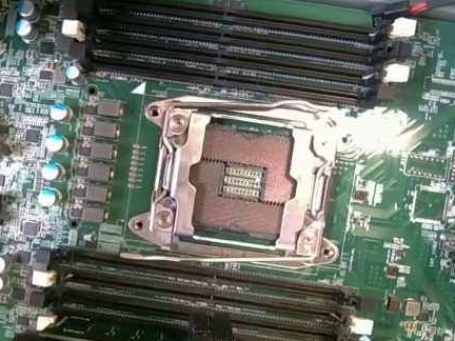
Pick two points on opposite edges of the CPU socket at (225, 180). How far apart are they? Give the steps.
Real size ≈ 8.2 cm
Opposite edges: (156, 178), (328, 185)
Size in the image = sqrt((328 - 156)^2 + (185 - 178)^2) = 172 px
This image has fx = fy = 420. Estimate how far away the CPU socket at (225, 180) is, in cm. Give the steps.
Distance from the camera = focal length * real size / size in the image = 420 * 8.2 / 172 = 20.0 cm
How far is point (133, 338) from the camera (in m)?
0.19
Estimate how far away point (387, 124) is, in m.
0.20
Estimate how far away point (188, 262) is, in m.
0.20
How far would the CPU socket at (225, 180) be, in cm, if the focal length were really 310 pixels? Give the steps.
Distance from the camera = focal length * real size / size in the image = 310 * 8.2 / 172 = 14.8 cm
